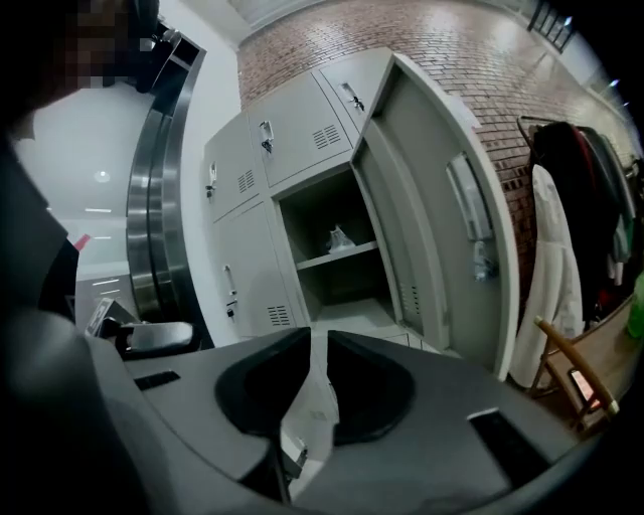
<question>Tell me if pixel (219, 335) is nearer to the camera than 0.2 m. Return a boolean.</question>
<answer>False</answer>
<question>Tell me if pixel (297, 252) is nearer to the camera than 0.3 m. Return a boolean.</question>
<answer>False</answer>
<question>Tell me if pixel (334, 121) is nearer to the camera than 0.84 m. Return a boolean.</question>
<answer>True</answer>
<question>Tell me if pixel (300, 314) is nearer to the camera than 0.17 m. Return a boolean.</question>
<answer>False</answer>
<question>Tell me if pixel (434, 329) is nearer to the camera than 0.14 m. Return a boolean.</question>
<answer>False</answer>
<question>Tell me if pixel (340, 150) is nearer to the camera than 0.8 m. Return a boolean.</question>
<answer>True</answer>
